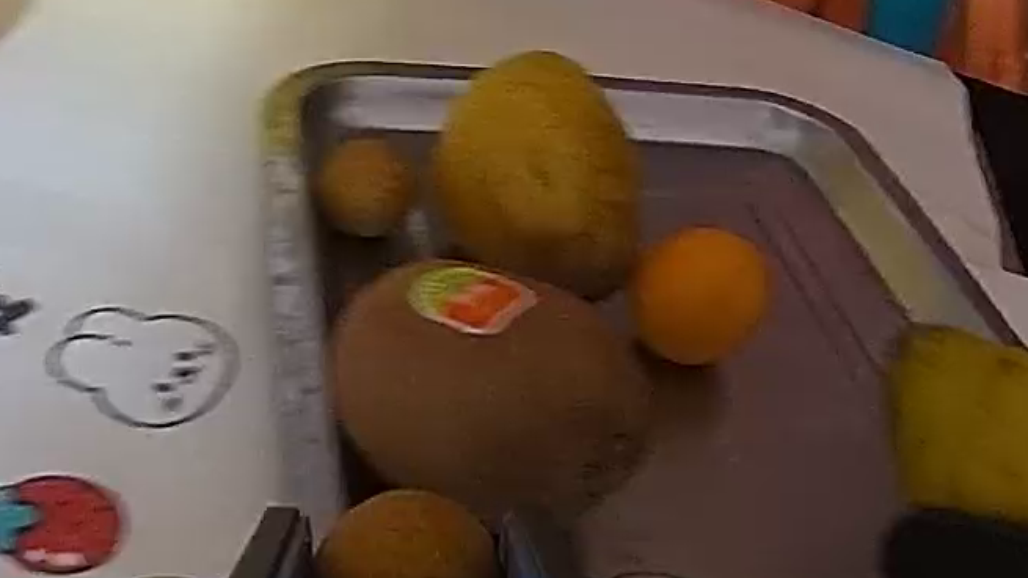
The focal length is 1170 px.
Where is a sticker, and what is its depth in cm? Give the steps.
Location: (470, 297)
Endpoints: (413, 281), (520, 317)
Span in the image = sqrt((520 - 413)^2 + (317 - 281)^2) = 113 px
Actual span: about 2.2 cm
Distance from the camera = focal length * actual span / span in the image = 1170 * 2.2 / 113 = 22.8 cm
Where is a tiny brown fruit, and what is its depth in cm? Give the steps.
Location: (366, 184)
Endpoints: (364, 137), (364, 239)
Span in the image = 239 - 137 = 102 px
Actual span: about 2.7 cm
Distance from the camera = focal length * actual span / span in the image = 1170 * 2.7 / 102 = 31.0 cm
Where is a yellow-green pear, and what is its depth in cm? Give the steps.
Location: (535, 173)
Endpoints: (439, 133), (639, 199)
Span in the image = sqrt((639 - 439)^2 + (199 - 133)^2) = 211 px
Actual span: about 5.3 cm
Distance from the camera = focal length * actual span / span in the image = 1170 * 5.3 / 211 = 29.4 cm
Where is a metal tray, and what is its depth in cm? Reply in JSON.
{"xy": [837, 145], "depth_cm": 38.0}
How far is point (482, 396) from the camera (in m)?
0.21
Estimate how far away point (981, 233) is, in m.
0.40
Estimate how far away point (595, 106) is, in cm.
29.5
